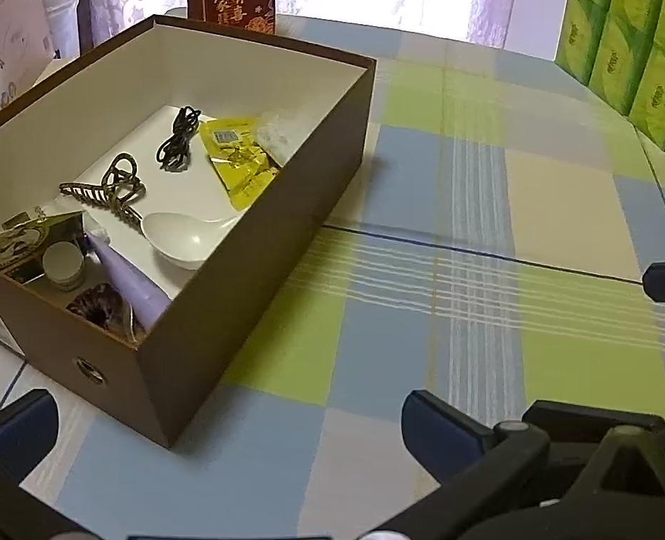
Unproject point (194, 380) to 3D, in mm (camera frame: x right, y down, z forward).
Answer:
(-83, 69, 312)

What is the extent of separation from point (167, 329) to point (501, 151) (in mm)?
460

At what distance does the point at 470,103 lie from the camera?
2.116 ft

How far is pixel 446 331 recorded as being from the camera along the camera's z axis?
40.8 cm

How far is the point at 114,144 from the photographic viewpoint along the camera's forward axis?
1.689 ft

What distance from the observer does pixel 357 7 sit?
157.7 cm

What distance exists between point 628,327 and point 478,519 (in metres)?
0.437

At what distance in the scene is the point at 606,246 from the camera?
49.6 cm

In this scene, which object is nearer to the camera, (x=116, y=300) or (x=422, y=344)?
(x=116, y=300)

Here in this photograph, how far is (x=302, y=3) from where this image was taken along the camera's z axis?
1558 mm

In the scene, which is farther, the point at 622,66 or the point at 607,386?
the point at 622,66

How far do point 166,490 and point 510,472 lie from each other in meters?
0.273

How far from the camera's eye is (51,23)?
4.326 feet

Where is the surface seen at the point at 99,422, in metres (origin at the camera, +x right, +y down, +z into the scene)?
(-0.153, 0.104, 0.320)

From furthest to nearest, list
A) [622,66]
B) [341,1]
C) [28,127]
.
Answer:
[341,1] > [622,66] > [28,127]

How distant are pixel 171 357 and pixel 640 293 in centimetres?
43.7

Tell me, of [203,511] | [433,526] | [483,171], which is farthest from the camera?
[483,171]

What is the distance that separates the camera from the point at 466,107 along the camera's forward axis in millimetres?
638

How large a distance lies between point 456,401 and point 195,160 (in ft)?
1.119

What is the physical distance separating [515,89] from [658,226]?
0.927 ft

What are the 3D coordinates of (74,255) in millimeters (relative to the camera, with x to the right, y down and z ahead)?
(-197, -11, 373)

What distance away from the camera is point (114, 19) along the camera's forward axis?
5.254 feet

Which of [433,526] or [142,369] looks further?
[142,369]
